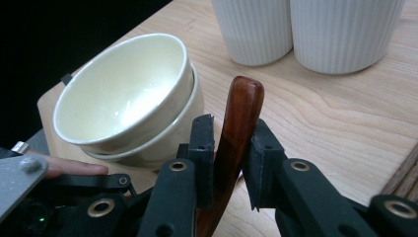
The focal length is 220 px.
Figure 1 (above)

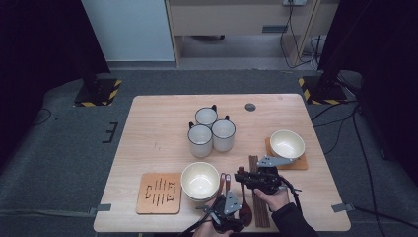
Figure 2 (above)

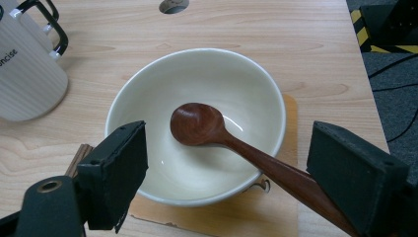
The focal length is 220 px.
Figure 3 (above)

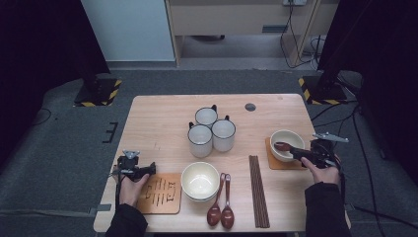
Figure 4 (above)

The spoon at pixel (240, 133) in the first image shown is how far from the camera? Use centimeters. 8.6 cm
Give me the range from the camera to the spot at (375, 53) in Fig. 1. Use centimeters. 18.9 cm
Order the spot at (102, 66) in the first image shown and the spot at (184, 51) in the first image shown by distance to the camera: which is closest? The spot at (184, 51) in the first image shown
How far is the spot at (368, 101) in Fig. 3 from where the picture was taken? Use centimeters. 20.5 cm
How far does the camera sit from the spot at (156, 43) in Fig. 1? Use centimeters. 20.4 cm
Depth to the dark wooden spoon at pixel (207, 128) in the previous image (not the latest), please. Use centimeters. 16.2 cm
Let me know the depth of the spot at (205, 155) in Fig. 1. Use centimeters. 7.7 cm
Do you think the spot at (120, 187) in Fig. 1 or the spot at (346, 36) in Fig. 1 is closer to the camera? The spot at (120, 187) in Fig. 1
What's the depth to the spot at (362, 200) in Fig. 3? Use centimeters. 6.5 cm
